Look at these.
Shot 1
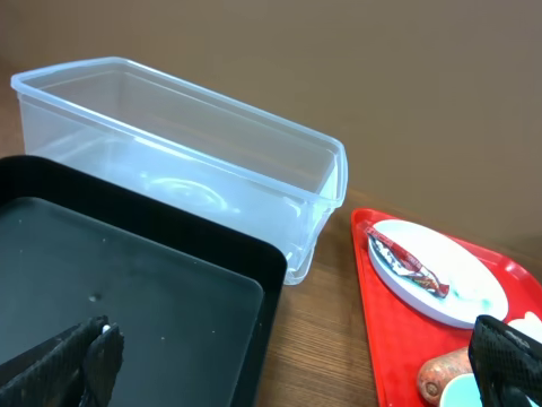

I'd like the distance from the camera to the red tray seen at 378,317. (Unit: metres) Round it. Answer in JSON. {"estimate_m": 0.37}
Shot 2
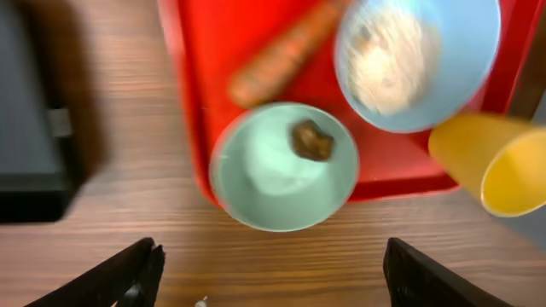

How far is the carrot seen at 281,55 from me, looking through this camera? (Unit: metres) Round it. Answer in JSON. {"estimate_m": 0.20}
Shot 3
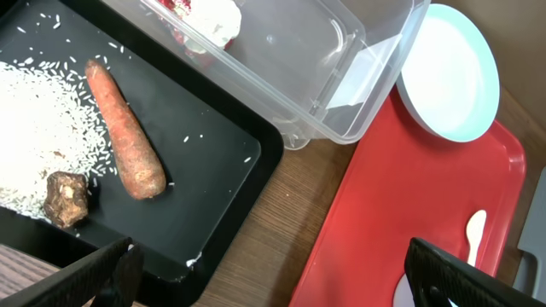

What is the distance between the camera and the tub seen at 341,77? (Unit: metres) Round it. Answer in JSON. {"estimate_m": 0.32}
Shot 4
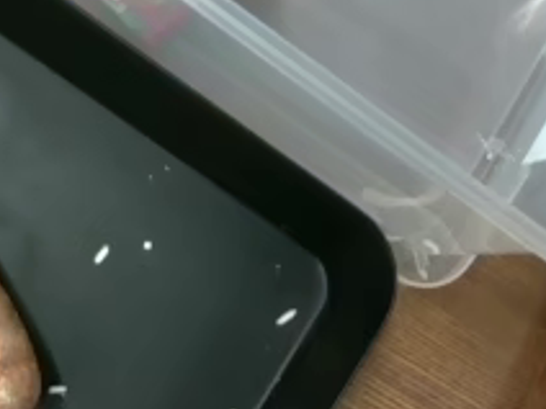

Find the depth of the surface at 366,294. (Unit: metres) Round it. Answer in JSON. {"estimate_m": 0.28}
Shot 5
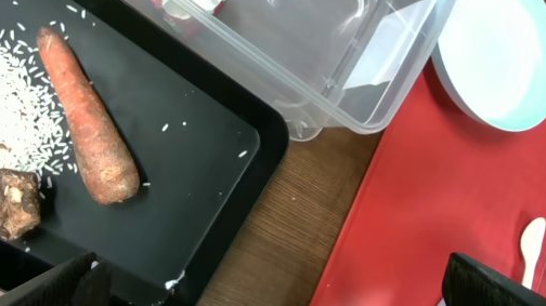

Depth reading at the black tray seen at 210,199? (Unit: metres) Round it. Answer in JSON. {"estimate_m": 0.29}
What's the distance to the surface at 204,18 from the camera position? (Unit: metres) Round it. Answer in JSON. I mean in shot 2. {"estimate_m": 0.21}
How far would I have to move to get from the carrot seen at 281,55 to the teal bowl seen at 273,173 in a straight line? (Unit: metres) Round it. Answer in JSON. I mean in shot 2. {"estimate_m": 0.12}
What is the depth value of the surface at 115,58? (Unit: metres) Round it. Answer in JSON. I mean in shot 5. {"estimate_m": 0.26}
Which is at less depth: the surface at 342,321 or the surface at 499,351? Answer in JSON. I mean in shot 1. {"estimate": "surface at 499,351"}
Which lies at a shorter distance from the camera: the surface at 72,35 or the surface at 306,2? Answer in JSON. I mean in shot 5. {"estimate": "surface at 72,35"}
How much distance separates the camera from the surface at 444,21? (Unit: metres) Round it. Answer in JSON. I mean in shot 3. {"estimate_m": 0.38}
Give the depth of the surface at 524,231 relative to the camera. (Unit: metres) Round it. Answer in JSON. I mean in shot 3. {"estimate_m": 0.45}
